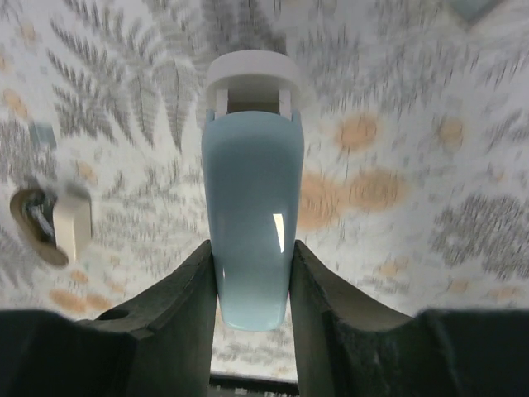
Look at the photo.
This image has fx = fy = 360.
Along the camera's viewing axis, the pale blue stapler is 0.094 m out.
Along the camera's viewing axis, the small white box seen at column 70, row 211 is 0.249 m out.
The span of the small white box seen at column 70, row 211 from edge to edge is 0.028 m.
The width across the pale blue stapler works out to 0.028 m.
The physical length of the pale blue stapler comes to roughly 0.102 m.
